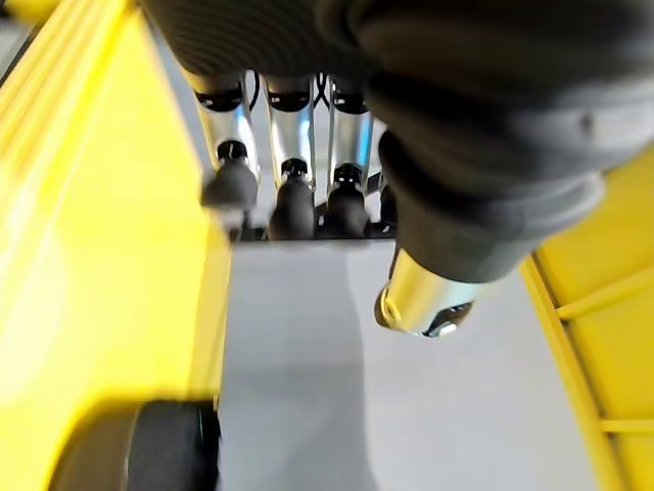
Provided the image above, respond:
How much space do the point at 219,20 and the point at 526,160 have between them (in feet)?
0.204

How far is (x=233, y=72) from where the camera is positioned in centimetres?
7.9

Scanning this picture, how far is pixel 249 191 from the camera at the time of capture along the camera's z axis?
0.360 ft

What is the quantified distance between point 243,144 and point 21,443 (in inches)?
7.17

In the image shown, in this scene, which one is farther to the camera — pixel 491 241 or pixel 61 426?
pixel 61 426

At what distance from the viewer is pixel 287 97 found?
0.435 ft

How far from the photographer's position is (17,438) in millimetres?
145

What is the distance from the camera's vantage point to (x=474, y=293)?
0.074 metres

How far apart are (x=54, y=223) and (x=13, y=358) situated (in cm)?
7.3

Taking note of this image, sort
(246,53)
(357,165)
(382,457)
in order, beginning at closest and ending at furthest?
(246,53)
(357,165)
(382,457)

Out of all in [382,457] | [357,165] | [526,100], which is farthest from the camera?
[382,457]

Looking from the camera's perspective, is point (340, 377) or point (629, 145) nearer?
point (629, 145)

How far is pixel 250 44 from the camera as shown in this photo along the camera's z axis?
2.49 inches

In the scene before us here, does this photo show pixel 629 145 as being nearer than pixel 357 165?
Yes

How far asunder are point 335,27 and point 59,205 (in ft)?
0.662

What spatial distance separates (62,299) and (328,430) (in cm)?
69.8

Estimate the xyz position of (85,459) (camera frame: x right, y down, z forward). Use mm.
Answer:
(-145, 119, 174)

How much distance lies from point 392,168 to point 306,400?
2.620 feet

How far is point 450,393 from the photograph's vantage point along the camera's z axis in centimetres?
82.6

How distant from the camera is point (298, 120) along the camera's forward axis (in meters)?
0.141

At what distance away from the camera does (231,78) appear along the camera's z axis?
0.344 ft

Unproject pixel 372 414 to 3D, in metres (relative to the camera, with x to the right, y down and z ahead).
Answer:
(0.089, 0.405, 0.772)

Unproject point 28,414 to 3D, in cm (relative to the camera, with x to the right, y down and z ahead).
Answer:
(-15.4, 8.1, 15.0)
